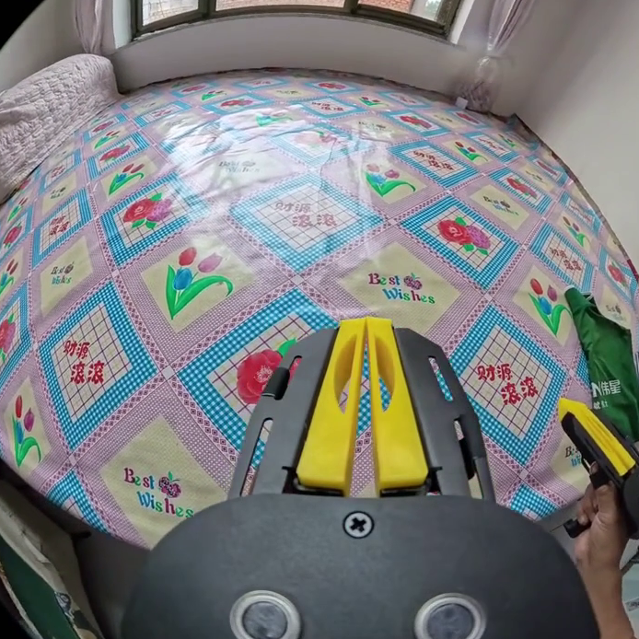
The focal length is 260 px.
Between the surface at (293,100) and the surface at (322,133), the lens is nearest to the surface at (322,133).
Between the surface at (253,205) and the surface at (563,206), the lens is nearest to the surface at (253,205).
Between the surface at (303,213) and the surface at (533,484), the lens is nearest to the surface at (533,484).
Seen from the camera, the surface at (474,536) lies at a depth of 37 mm.
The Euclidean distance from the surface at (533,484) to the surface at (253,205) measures 865 mm.
